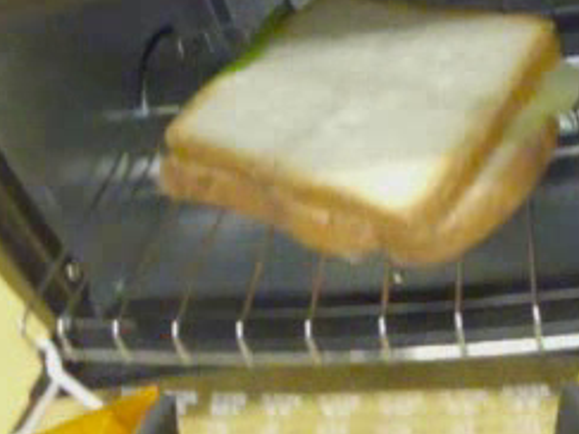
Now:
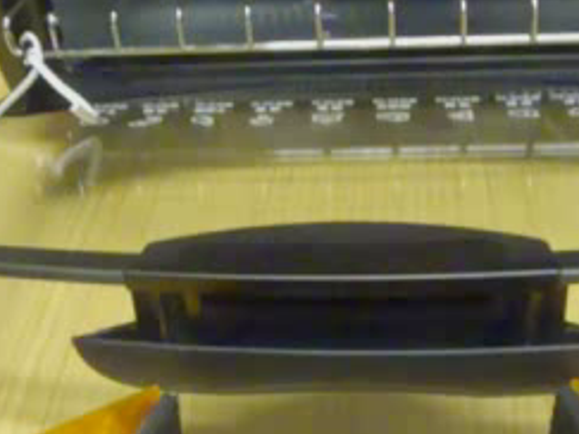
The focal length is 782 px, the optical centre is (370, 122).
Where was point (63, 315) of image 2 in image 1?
out of view
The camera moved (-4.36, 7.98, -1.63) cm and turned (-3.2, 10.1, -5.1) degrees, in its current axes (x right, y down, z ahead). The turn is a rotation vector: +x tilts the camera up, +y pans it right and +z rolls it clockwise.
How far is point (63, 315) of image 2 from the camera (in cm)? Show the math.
In image 1: out of view, so can't triangulate
Depth ≈ 22.4 cm
